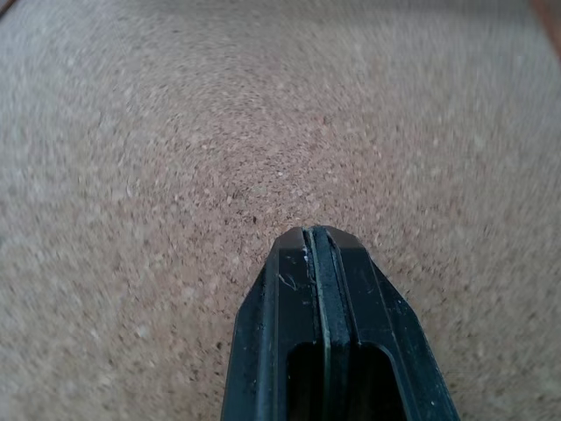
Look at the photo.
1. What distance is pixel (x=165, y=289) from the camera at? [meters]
Maybe 0.101 m.
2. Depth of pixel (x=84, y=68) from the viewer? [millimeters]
Looks like 148 mm.
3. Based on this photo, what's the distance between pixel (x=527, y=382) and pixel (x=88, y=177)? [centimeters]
Straight line: 14.8 cm.
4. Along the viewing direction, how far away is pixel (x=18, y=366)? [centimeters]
Looks like 9.0 cm.
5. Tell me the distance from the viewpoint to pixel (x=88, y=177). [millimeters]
120 mm.
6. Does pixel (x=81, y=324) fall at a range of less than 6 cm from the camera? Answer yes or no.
no
